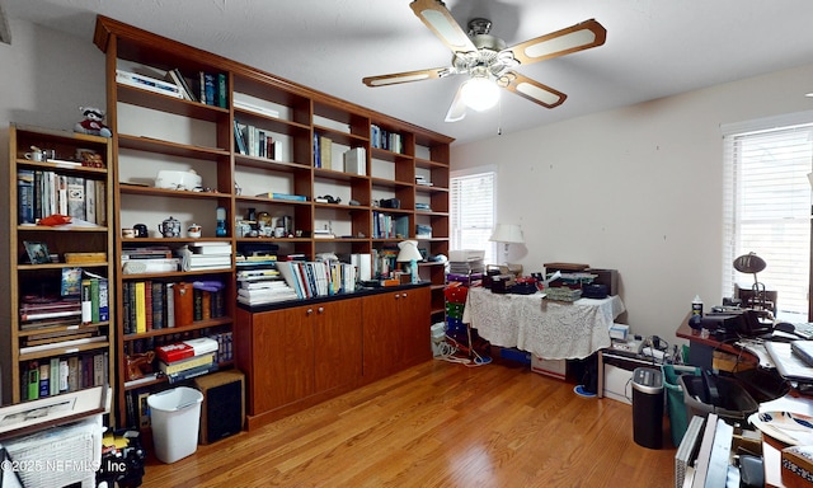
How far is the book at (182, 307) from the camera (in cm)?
218.2
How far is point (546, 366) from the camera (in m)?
3.04
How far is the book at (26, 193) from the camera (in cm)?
169.9
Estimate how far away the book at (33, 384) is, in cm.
174.4
